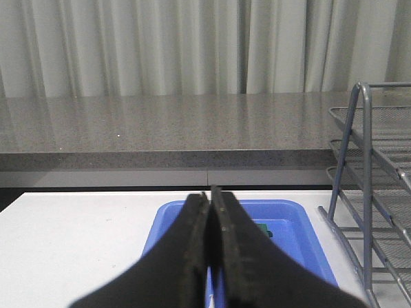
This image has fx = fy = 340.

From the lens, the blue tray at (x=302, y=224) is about 56.1 cm away.
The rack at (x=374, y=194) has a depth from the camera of 43.0 cm.
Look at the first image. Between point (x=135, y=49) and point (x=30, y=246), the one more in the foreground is point (x=30, y=246).
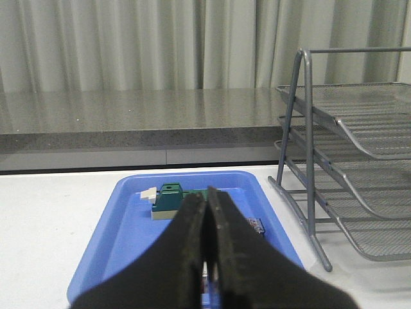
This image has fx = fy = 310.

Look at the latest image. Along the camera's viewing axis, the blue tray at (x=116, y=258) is 42.8 cm out.
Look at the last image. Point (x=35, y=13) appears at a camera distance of 113.3 cm.
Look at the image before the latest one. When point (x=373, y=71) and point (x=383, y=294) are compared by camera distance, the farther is point (x=373, y=71).
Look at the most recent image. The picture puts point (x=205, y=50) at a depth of 119.9 cm.
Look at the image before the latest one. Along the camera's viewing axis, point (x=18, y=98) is 132.8 cm out.
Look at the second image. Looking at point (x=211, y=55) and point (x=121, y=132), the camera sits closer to point (x=121, y=132).
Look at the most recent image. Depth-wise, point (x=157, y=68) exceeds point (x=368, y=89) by 56.0 cm.
